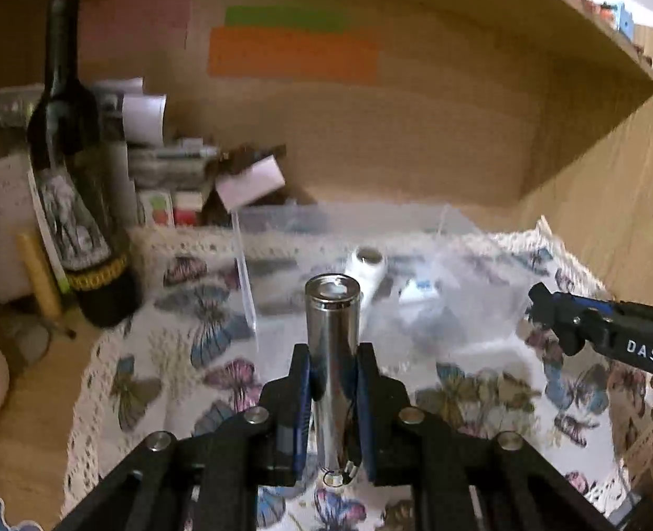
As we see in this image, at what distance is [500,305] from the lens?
0.835 feet

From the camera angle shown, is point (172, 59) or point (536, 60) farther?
point (536, 60)

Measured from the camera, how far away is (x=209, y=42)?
0.294 meters

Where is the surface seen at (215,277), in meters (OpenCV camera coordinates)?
(-0.112, 0.012, 0.314)

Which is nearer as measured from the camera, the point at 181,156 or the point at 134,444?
the point at 134,444

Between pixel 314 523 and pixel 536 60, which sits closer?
pixel 314 523

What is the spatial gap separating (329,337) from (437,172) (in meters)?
0.434

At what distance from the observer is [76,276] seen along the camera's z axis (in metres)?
0.214

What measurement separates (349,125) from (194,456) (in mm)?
407

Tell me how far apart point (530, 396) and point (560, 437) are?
0.052 meters

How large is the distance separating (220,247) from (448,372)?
0.254m

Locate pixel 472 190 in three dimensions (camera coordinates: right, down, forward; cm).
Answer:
(24.3, -12.6, 49.0)

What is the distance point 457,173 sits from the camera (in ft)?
1.527

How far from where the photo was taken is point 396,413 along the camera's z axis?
78 millimetres

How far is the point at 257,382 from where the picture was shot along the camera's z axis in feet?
0.740

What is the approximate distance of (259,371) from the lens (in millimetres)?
213

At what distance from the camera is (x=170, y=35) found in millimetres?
276
